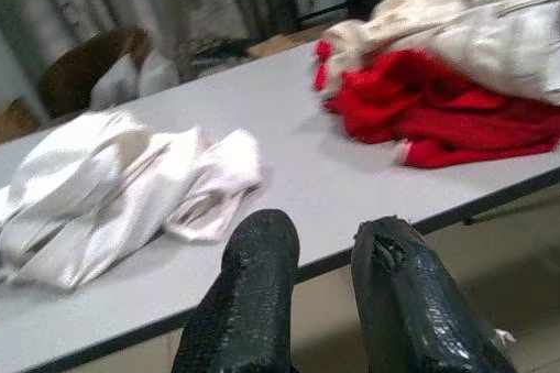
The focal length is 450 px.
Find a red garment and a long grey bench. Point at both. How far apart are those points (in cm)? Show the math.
Red garment: pixel (450, 110), depth ≈ 42.5 cm
Long grey bench: pixel (297, 176), depth ≈ 44.0 cm
Offset in the image plane ≈ 15.9 cm
Depth offset = 44.0 - 42.5 = 1.5 cm
Distance = √(offset in the image plane² + depth offset²) = √(15.9² + 1.5²) = 16.0 cm
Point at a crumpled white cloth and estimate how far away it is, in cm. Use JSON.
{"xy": [98, 197], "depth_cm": 38.1}
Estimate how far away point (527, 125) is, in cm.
38.7
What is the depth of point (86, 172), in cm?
37.0
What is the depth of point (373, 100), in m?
0.472
